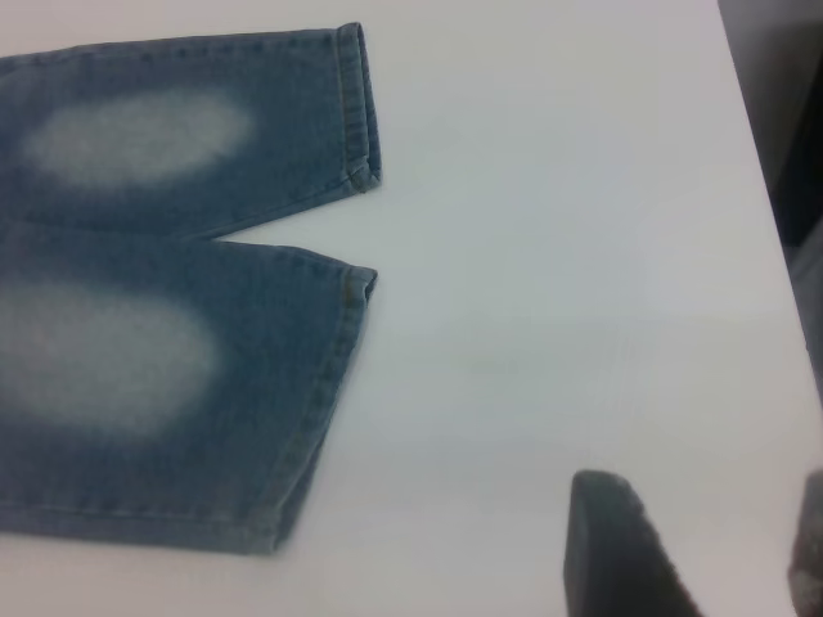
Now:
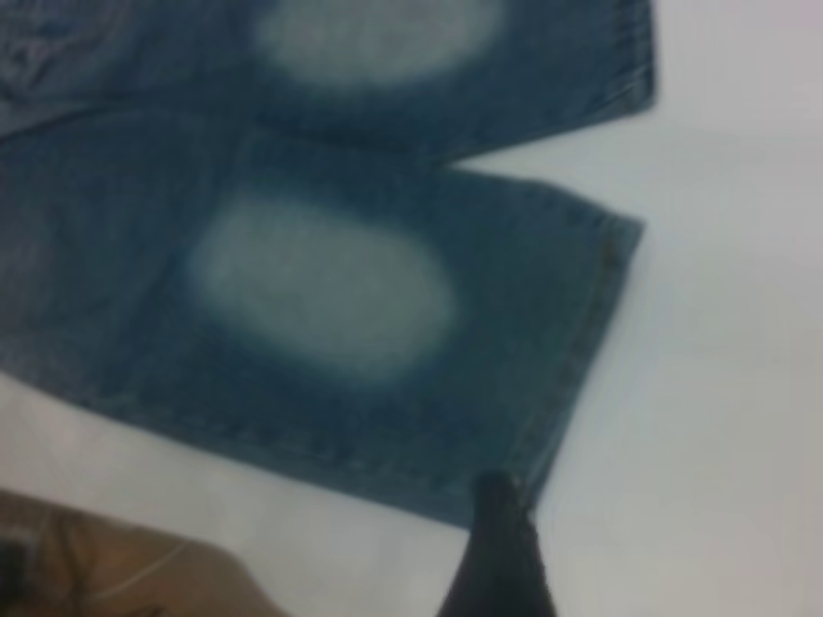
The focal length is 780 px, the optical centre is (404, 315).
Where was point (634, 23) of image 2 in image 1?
[359, 122]
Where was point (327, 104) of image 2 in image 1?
[93, 201]
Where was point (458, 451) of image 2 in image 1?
[223, 483]
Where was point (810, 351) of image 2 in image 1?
[515, 355]
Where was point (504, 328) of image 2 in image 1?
[263, 369]
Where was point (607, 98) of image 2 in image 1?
[342, 179]
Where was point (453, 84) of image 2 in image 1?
[210, 176]
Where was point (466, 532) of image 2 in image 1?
[232, 556]
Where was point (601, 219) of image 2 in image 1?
[342, 271]
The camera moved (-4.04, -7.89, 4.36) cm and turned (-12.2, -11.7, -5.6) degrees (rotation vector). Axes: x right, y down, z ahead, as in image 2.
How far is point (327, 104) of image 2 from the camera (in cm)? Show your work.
Match in image 1: (93, 201)
Lens distortion: small
Corrected for the turn = (93, 201) rotated by (12.2, 11.7, 5.6) degrees = (274, 12)
Parallax in y = 12 - 104 = -92 px
Pixels from centre = 12 - 315 = -303 px
Depth = (focal length * move down - pixels from centre * move ahead) / parallax = (780 * (-7.89) - (-303) * 4.36) / (-92) = (-6154.2 - (-1321.08)) / (-92) = -4833.12 / (-92) = 52.5 cm
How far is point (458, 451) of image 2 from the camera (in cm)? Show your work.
Match in image 1: (223, 483)
Lens distortion: small
Corrected for the turn = (223, 483) rotated by (12.2, 11.7, 5.6) degrees = (381, 302)
Parallax in y = 302 - 451 = -149 px
Pixels from centre = 302 - 315 = -13 px
Depth = (focal length * move down - pixels from centre * move ahead) / parallax = (780 * (-7.89) - (-13) * 4.36) / (-149) = (-6154.2 - (-56.68)) / (-149) = -6097.52 / (-149) = 40.9 cm
